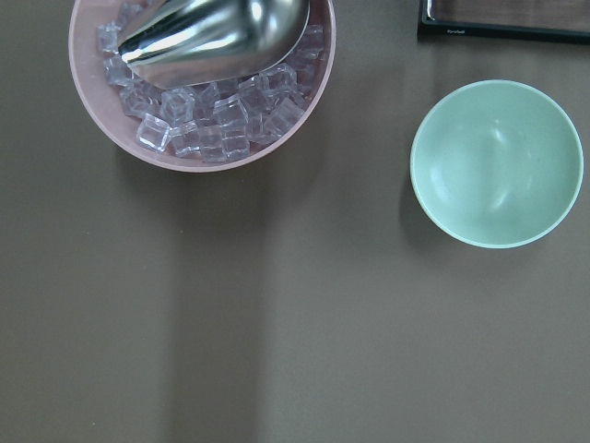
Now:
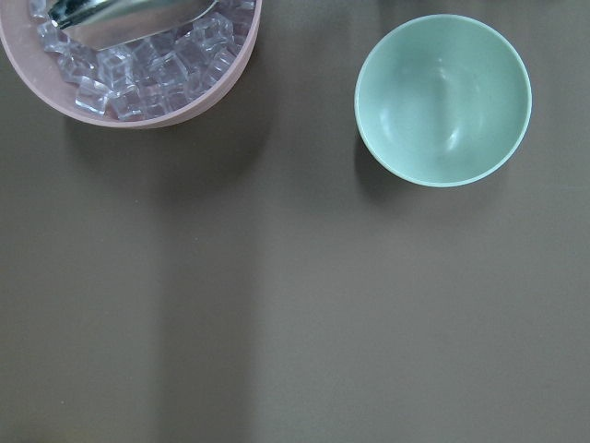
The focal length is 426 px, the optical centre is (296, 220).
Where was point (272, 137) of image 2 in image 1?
[320, 180]
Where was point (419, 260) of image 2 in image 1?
[456, 313]
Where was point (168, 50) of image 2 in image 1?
[230, 92]
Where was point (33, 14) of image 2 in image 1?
[102, 48]
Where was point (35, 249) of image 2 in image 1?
[76, 272]
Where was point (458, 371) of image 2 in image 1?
[486, 425]
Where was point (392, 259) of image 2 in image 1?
[429, 310]
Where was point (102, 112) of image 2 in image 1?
[162, 148]
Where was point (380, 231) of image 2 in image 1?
[419, 281]
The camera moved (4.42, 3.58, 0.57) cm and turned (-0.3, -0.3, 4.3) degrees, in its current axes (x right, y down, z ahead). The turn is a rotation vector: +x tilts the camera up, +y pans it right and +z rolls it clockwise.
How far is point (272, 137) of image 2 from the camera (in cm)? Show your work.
Match in image 1: (320, 180)
Lens distortion: small
With the camera's turn undone = (320, 180) rotated by (0.3, 0.3, -4.3) degrees = (319, 176)
Parallax in x = 319 - 272 = 47 px
Pixels from centre = 319 - 296 = 23 px
Depth = (focal length × move right - pixels from centre × move ahead) / parallax = (426 × 4.42 - 23 × 0.57) / 47 = (1882.92 - 13.11) / 47 = 1869.81 / 47 = 39.8 cm
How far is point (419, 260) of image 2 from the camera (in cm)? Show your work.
Match in image 1: (456, 313)
Lens distortion: small
With the camera's turn undone = (456, 313) rotated by (0.3, 0.3, -4.3) degrees = (465, 299)
Parallax in x = 465 - 419 = 46 px
Pixels from centre = 465 - 296 = 169 px
Depth = (focal length × move right - pixels from centre × move ahead) / parallax = (426 × 4.42 - 169 × 0.57) / 46 = (1882.92 - 96.33) / 46 = 1786.59 / 46 = 38.8 cm
